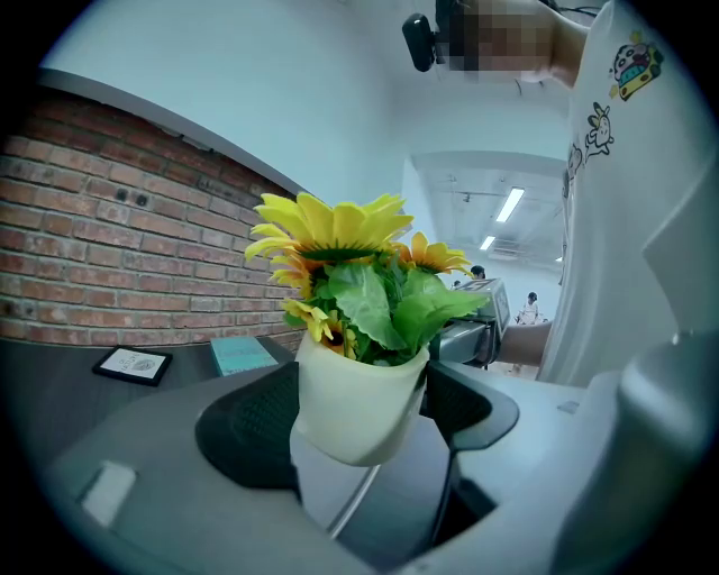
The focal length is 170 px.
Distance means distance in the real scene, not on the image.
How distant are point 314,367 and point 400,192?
45.38 inches

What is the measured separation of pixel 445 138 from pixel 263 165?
1.25m

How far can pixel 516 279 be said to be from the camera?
393.5 centimetres

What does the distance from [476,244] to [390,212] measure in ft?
18.58

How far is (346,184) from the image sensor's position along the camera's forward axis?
2.720 ft

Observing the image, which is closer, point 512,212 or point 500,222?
point 512,212

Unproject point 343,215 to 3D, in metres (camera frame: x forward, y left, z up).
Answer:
(0.082, 0.009, 0.035)

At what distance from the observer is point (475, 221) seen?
11.003ft

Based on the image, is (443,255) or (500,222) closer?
(443,255)

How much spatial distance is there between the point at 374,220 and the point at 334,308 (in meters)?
0.06

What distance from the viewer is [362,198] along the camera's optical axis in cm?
98.3

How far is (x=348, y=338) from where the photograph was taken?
3.78 inches

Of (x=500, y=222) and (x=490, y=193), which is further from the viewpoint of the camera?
(x=500, y=222)

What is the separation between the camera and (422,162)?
111.2cm

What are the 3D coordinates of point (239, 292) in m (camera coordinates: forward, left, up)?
(0.580, 0.472, -0.030)

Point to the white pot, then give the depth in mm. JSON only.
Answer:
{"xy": [357, 399], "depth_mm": 85}

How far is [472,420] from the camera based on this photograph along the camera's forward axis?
0.201 ft

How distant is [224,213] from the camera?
0.48 meters
